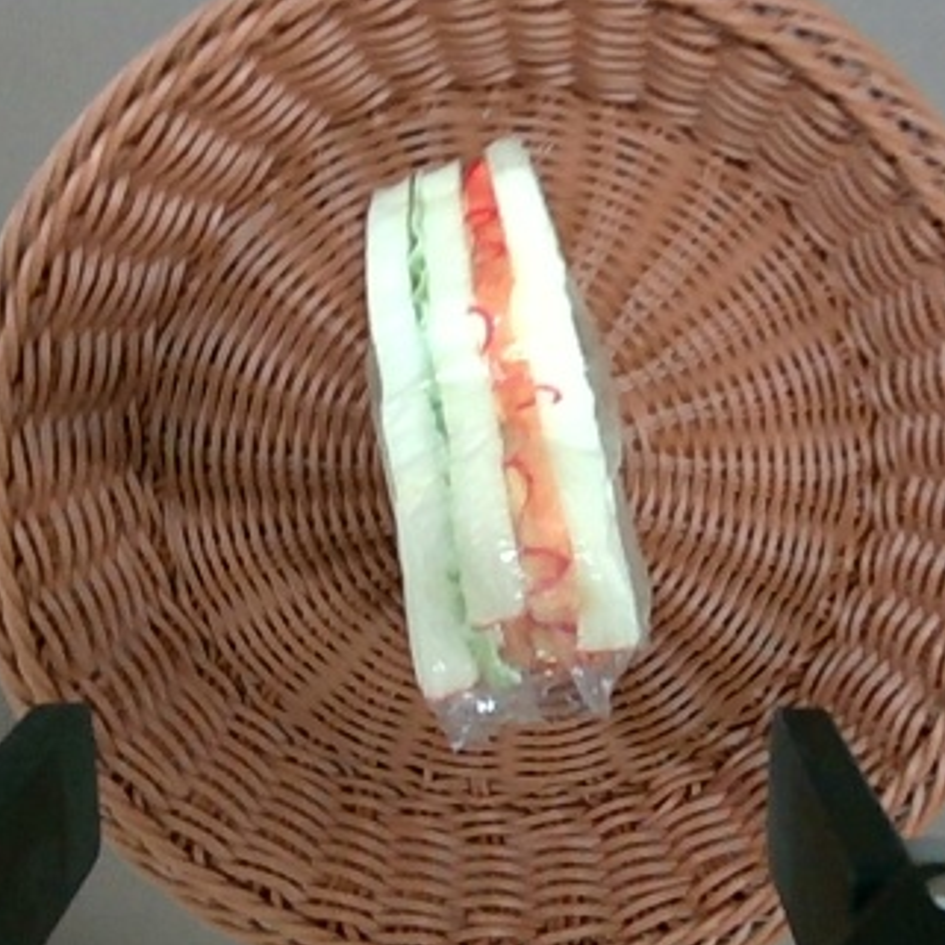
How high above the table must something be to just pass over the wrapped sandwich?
~131 millimetres
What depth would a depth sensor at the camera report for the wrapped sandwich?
~231 millimetres
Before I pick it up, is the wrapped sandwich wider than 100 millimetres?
nope
